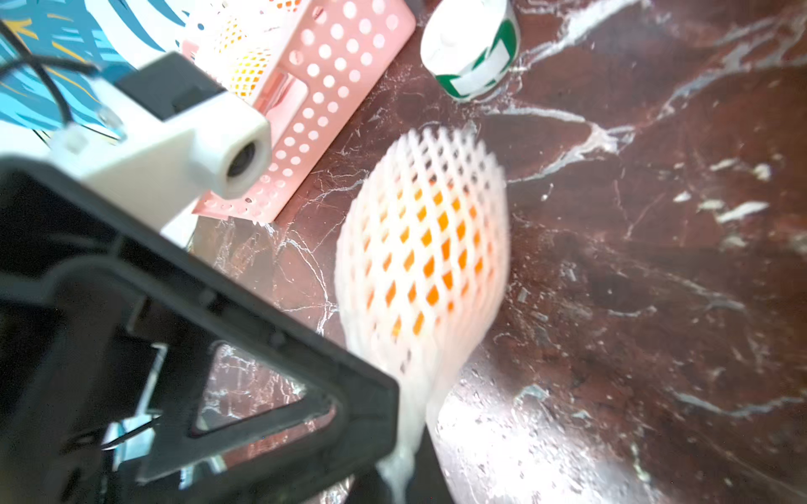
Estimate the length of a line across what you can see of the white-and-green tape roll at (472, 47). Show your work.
Physical size ≈ 5.8 cm
Opposite edges: (420, 50), (518, 50)
Apparent size = 518 - 420 = 98 px
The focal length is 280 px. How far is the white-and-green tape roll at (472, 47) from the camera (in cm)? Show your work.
Depth = focal length * physical size / apparent size = 280 * 5.8 / 98 = 16.6 cm
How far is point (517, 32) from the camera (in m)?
0.164
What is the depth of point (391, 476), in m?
0.062
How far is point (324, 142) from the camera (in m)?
0.265
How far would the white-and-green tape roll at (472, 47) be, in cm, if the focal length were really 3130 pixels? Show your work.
Depth = focal length * physical size / apparent size = 3130 * 5.8 / 98 = 185.2 cm
